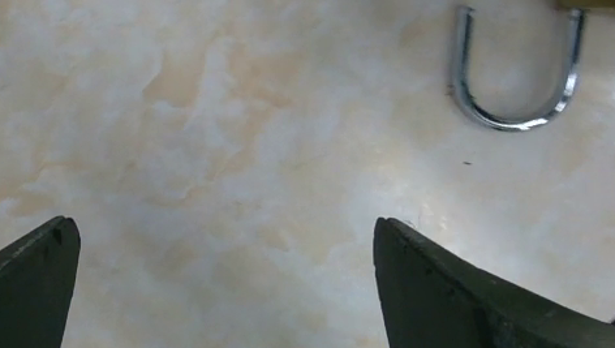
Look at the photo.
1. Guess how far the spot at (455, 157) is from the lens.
11.9 inches
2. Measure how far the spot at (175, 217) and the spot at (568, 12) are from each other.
8.8 inches
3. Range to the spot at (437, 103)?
11.7 inches
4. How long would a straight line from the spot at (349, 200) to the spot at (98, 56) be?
6.2 inches
